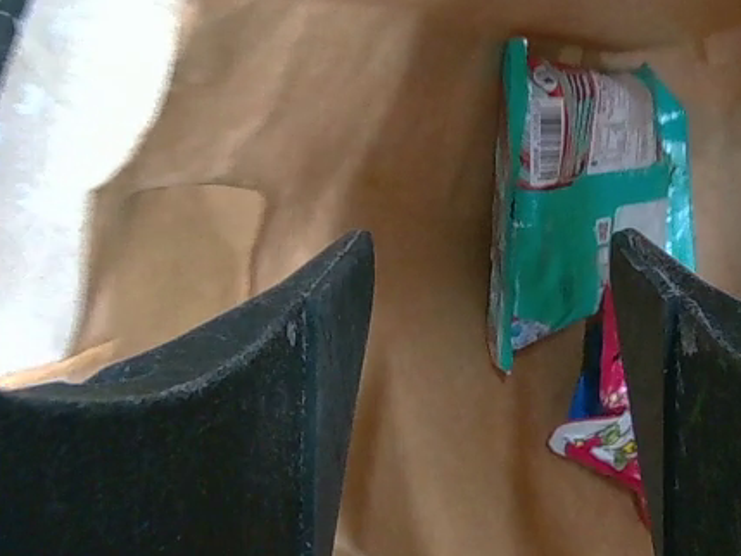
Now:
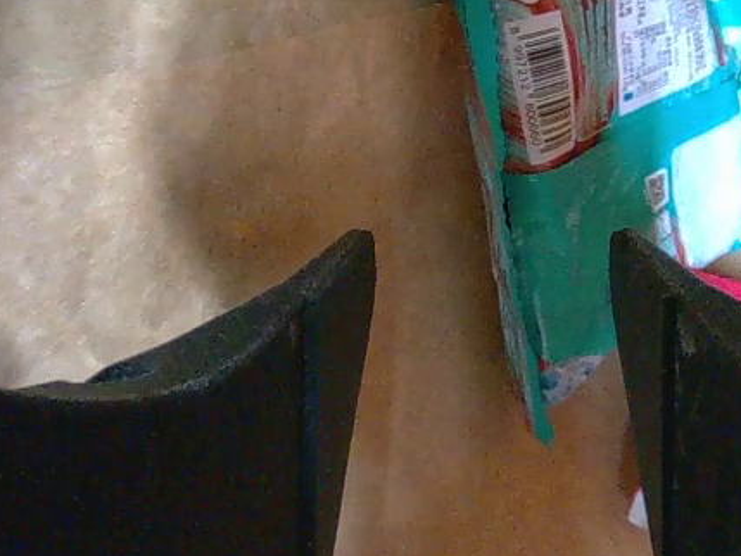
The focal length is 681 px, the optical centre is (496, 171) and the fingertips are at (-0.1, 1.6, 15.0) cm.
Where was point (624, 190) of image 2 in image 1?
[581, 222]
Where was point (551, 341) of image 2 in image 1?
[521, 304]
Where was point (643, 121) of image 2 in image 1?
[601, 182]
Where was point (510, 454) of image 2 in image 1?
[478, 379]
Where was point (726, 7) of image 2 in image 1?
[667, 125]
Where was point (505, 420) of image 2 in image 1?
[478, 354]
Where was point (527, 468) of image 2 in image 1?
[489, 390]
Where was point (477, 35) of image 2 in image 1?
[514, 102]
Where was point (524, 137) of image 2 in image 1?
[529, 167]
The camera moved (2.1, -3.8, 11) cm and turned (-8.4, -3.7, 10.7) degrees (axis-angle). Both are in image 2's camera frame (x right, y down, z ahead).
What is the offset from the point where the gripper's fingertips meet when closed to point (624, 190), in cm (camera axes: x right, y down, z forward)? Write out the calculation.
In image 1: (581, 222)
Lens distortion: small
Corrected for the turn = (581, 222) rotated by (8.4, 3.7, -10.7) degrees = (625, 101)
Parallax in y = 101 − 190 = -89 px
Pixels from centre = 101 − 171 = -70 px
Depth = (focal length × move down − pixels from centre × move ahead) / parallax = (681 × (-3.8) − (-70) × 11) / (-89) = (-2587.8 − (-770)) / (-89) = -1817.8 / (-89) = 20.4 cm
Right of the camera = (x − centre x) × depth / focal length = (624 − 496) × 20.4 / 681 = 3.8 cm
Down from the camera = (y − centre y) × depth / focal length = (190 − 171) × 20.4 / 681 = 0.6 cm
Offset = (right, down, depth) − fingertips = (3.8, 0.6, 20.4) − (-0.1, 1.6, 15.0) = (3.9, -1.0, 5.4) cm
Would closing now pinch that exact spot? no
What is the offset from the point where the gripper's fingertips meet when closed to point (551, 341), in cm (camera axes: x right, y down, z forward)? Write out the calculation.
In image 1: (521, 304)
Lens distortion: small
Corrected for the turn = (521, 304) rotated by (8.4, 3.7, -10.7) degrees = (579, 193)
Parallax in y = 193 − 341 = -148 px
Pixels from centre = 193 − 171 = 22 px
Depth = (focal length × move down − pixels from centre × move ahead) / parallax = (681 × (-3.8) − 22 × 11) / (-148) = (-2587.8 − 242) / (-148) = -2829.8 / (-148) = 19.1 cm
Right of the camera = (x − centre x) × depth / focal length = (551 − 496) × 19.1 / 681 = 1.5 cm
Down from the camera = (y − centre y) × depth / focal length = (341 − 171) × 19.1 / 681 = 4.8 cm
Offset = (right, down, depth) − fingertips = (1.5, 4.8, 19.1) − (-0.1, 1.6, 15.0) = (1.6, 3.2, 4.1) cm
Would closing now pinch that exact spot? no
